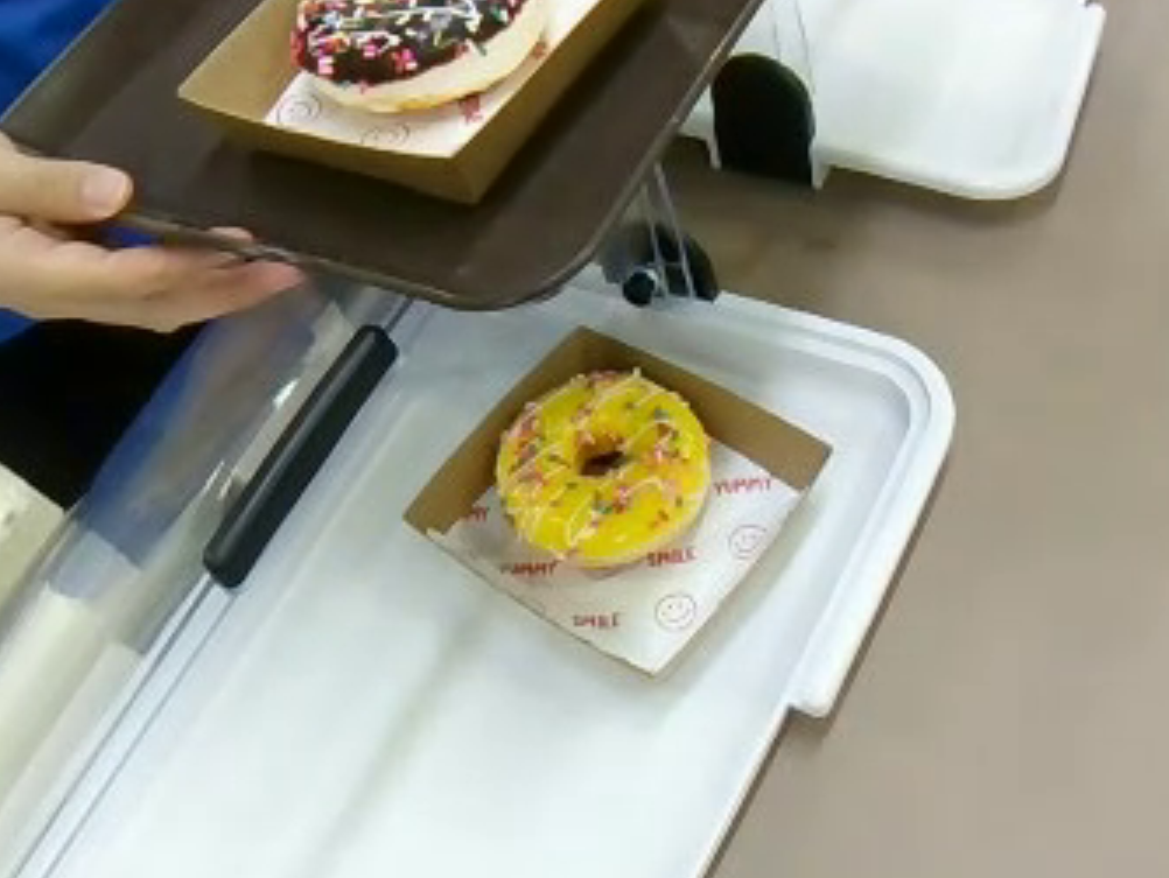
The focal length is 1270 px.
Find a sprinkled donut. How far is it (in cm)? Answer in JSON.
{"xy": [425, 12], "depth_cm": 40.9}
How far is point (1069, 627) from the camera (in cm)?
47.3
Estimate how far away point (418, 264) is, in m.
0.414
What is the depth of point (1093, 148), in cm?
58.6
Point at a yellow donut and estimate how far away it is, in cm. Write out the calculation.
Pixel: (607, 463)
Edge pixels: (509, 516), (697, 422)
Span in pixels = √((697 - 509)² + (516 - 422)²) = 210 px
Real span ≈ 9.1 cm
Depth = focal length × real span / span in pixels = 1270 × 9.1 / 210 = 55.0 cm
